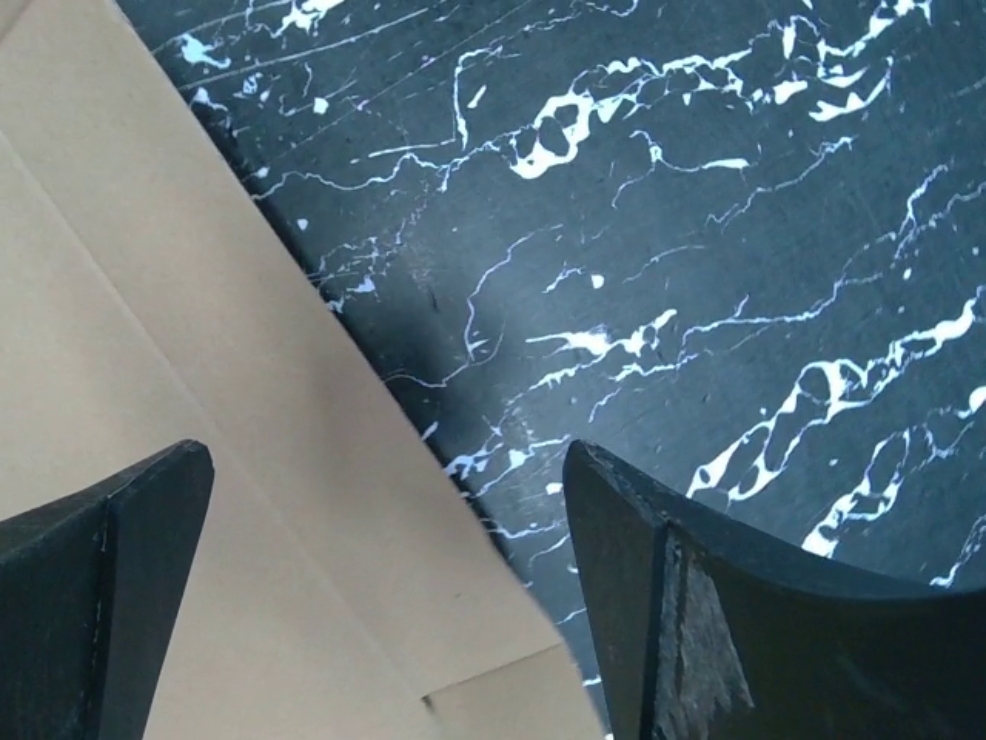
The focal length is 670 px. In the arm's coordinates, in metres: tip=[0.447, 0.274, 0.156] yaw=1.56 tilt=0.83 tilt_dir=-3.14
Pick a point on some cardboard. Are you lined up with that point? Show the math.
Cardboard: at (50, 315)
Spot straight below the gripper: (398, 402)
Gap right in the picture ≈ -0.123 m
Gap up in the picture ≈ 0.037 m
Picture right, in the arm's axes = (cos(yaw), sin(yaw)) = (cos(1.56), sin(1.56)) = (0.011, 1.000)
Picture up, in the arm's axes = (-sin(yaw), cos(yaw)) = (-1.000, 0.011)
Move = gap right * picture right + gap up * picture up = -0.123 * (0.011, 1.000) + 0.037 * (-1.000, 0.011) = (-0.038, -0.123) m
Goal = tip + move = (0.447, 0.274) + (-0.038, -0.123) = (0.409, 0.151) m
Distance to move = sqrt((-0.038)^2 + (-0.123)^2) = 0.129 m
Lined up (within 0.02 m)? 0.129 >= 0.02, so no
